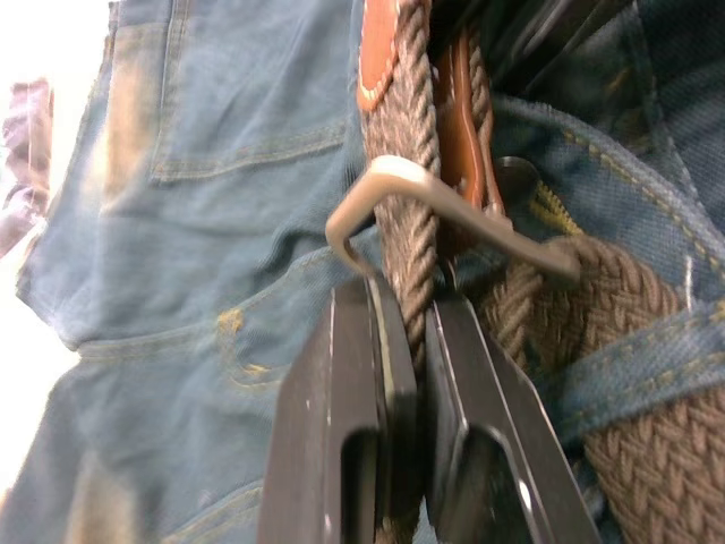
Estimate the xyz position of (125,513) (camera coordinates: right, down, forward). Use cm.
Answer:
(-11.8, 12.6, 22.4)

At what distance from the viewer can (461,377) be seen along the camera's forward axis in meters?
0.061

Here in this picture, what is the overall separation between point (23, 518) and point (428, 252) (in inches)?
13.14

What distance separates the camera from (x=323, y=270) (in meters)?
0.177

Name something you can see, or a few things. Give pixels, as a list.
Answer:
- silver buckle (476, 213)

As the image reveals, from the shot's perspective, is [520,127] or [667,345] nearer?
[667,345]

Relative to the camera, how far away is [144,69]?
27.5cm

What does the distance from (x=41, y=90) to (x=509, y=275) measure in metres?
0.561

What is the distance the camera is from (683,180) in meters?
0.106

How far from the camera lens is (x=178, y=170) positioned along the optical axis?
0.845 ft

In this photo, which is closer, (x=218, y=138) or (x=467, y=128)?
(x=467, y=128)

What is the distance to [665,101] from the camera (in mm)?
113

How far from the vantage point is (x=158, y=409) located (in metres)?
0.229

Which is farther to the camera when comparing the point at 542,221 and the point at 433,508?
the point at 542,221

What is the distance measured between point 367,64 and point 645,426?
0.307 feet

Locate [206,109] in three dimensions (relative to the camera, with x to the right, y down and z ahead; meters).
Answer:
(-0.086, -0.092, 0.254)

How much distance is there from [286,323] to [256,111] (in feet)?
0.389

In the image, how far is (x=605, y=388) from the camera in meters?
0.081
